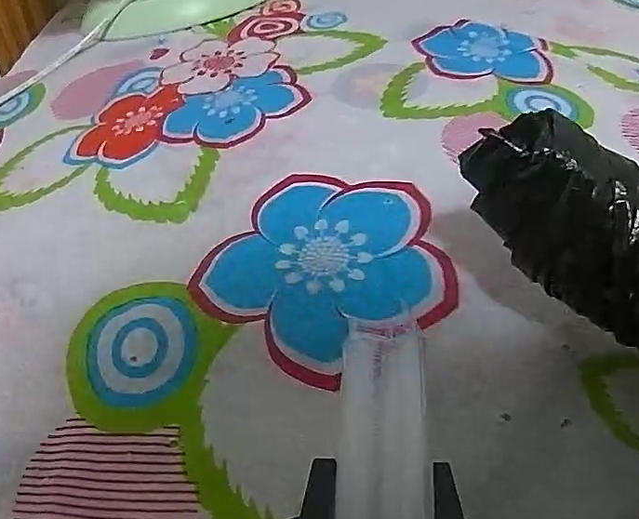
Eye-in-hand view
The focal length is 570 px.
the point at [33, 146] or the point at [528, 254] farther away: The point at [33, 146]
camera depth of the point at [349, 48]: 31.1 cm
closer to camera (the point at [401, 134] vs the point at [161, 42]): The point at [401, 134]
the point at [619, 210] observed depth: 12.9 cm
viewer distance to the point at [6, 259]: 21.5 cm
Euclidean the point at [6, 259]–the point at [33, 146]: 9.2 cm
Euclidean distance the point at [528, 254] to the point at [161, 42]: 30.6 cm
